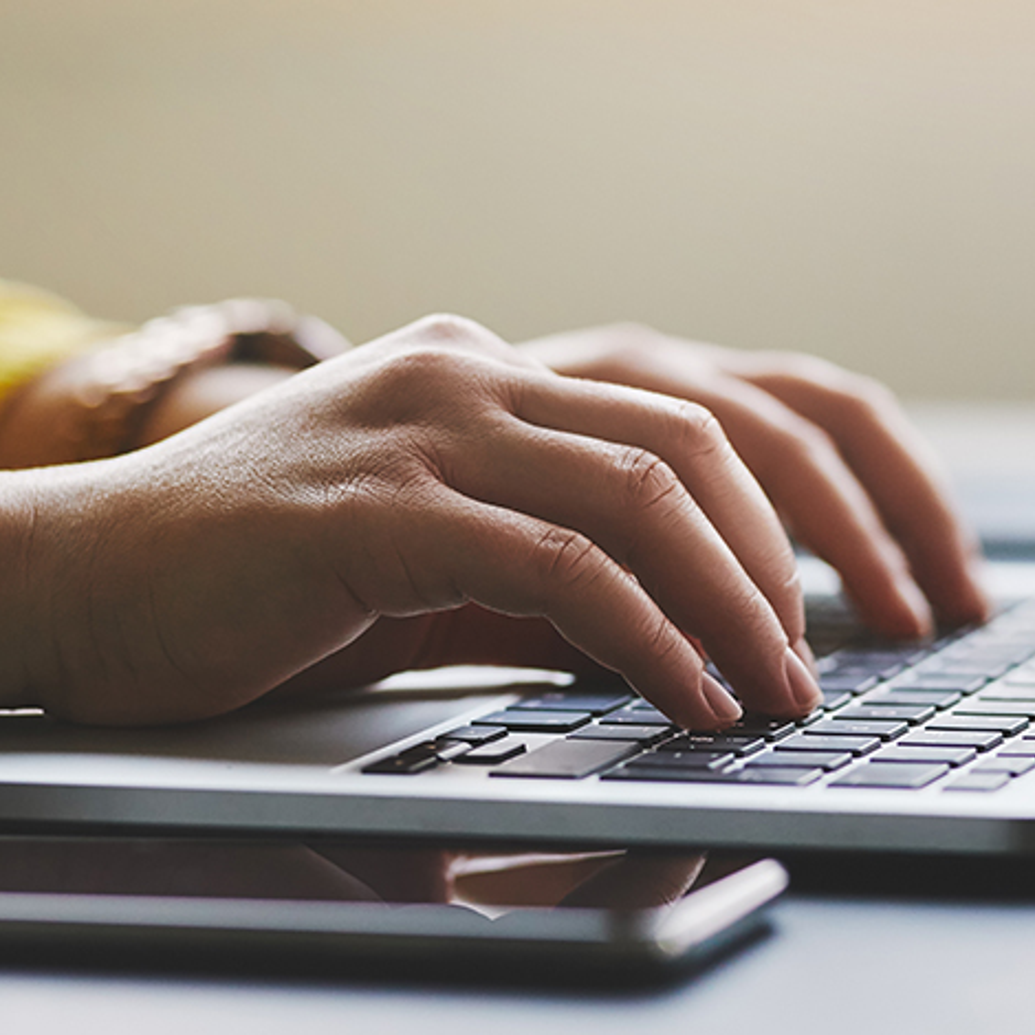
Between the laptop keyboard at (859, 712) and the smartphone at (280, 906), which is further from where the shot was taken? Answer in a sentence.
The more distant is the laptop keyboard.

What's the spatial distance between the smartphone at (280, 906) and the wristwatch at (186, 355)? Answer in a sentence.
My estimate is 34.5 cm.

